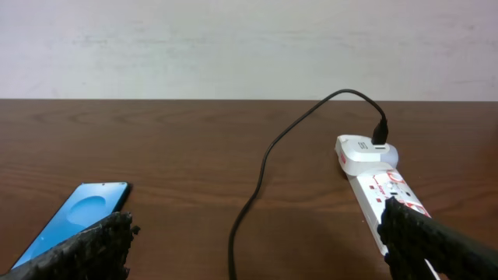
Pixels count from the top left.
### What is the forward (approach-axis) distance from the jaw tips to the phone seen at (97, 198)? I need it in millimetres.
Around 194 millimetres forward.

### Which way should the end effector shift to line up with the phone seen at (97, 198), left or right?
The answer is left.

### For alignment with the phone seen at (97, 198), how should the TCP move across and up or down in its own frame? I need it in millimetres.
Shift 197 millimetres left and 137 millimetres down.

